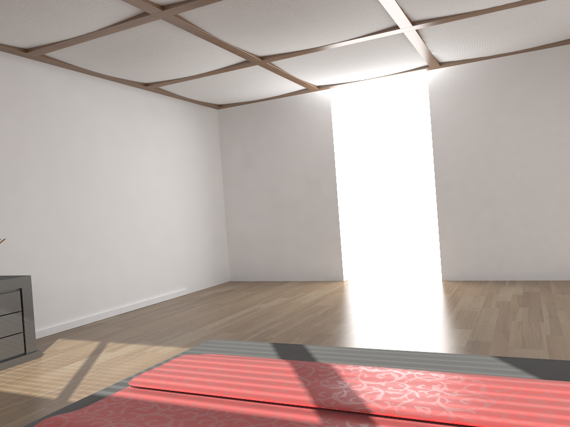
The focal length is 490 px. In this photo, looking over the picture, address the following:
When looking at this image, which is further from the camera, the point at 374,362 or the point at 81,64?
the point at 81,64

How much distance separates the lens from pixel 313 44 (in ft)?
13.9

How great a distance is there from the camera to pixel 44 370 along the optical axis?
3.28m

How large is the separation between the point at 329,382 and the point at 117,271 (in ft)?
12.9

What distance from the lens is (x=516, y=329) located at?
3439 millimetres

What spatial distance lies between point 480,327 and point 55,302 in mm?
3571

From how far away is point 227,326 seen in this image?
165 inches

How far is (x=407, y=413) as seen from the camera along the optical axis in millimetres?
1372

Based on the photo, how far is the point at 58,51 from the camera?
405 centimetres

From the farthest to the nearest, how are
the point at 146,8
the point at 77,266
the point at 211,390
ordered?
the point at 77,266 > the point at 146,8 > the point at 211,390

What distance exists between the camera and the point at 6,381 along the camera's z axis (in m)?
3.09

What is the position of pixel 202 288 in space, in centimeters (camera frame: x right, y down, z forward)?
(-107, 98, 640)

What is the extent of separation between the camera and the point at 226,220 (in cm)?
699

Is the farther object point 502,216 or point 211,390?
point 502,216

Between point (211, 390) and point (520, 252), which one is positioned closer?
point (211, 390)

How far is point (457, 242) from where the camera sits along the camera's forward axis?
18.5 ft

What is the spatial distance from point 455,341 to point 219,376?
201 centimetres

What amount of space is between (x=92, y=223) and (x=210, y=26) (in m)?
2.32

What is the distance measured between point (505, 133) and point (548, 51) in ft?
3.02

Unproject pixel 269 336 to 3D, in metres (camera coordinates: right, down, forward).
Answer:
(-0.12, 0.93, 3.73)

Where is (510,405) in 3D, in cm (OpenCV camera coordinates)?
(62, 53, 137)

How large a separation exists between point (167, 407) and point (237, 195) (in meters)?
5.37

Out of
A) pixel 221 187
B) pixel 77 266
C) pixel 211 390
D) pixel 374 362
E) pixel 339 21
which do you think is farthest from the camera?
pixel 221 187
